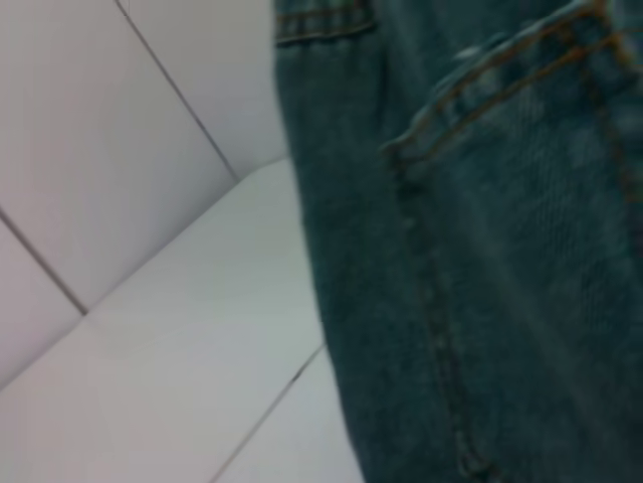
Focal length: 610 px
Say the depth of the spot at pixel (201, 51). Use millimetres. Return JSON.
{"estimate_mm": 977}
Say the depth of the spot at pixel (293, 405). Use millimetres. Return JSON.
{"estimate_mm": 380}
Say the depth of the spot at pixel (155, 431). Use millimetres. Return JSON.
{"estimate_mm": 458}
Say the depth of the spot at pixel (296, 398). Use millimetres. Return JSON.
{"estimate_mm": 383}
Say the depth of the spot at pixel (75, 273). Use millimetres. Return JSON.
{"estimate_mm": 893}
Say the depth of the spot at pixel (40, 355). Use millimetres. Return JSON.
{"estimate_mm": 846}
